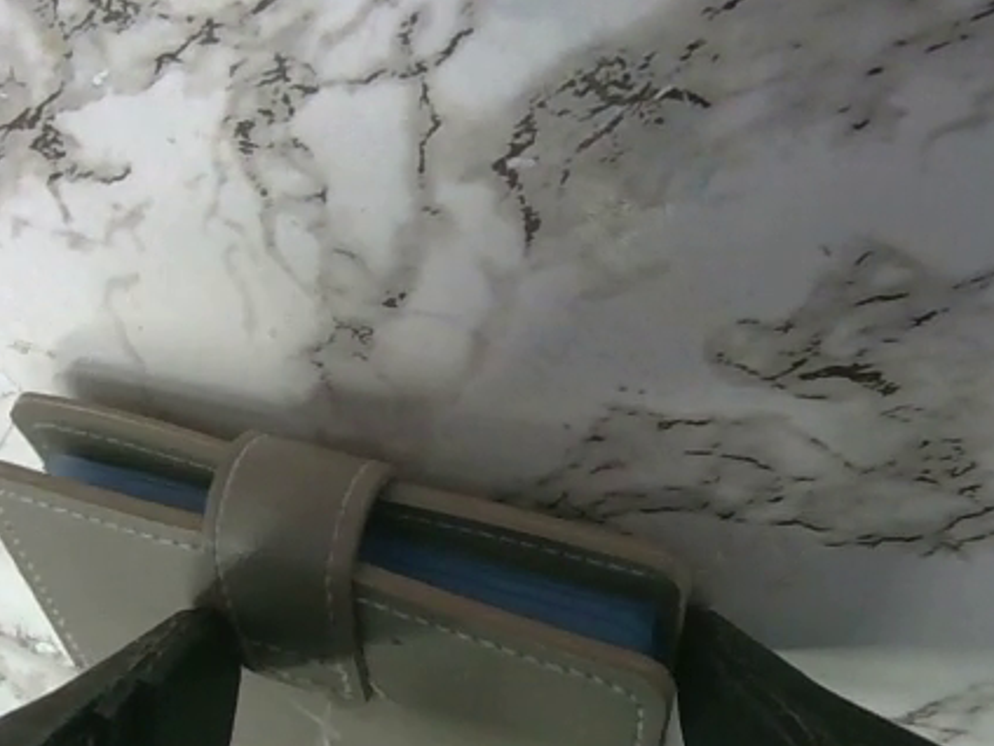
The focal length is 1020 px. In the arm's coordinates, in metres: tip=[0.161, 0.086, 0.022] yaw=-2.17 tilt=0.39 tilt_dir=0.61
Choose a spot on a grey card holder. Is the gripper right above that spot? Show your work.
Grey card holder: at (458, 622)
Going straight down, the gripper lands at: (453, 629)
Error right in the image ≈ 0.007 m
Error up in the image ≈ 0.018 m
Image right, in the arm's axes = (cos(yaw), sin(yaw)) = (cos(-2.17), sin(-2.17)) = (-0.564, -0.826)
Image up, in the arm's axes = (-sin(yaw), cos(yaw)) = (0.826, -0.564)
Move = error right × image right + error up × image up = 0.007 × (-0.564, -0.826) + 0.018 × (0.826, -0.564) = (0.011, -0.016) m
New position = tip + move = (0.161, 0.086) + (0.011, -0.016) = (0.172, 0.070) m
Distance to move = √(0.011² + (-0.016)²) = 0.019 m
Lined up (within 0.02 m)? 0.019 < 0.02, so yes
